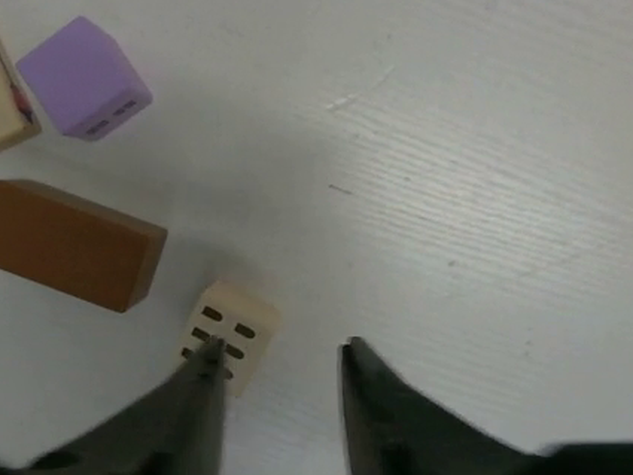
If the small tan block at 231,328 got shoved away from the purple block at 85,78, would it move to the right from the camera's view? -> yes
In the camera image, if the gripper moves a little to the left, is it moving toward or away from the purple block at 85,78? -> toward
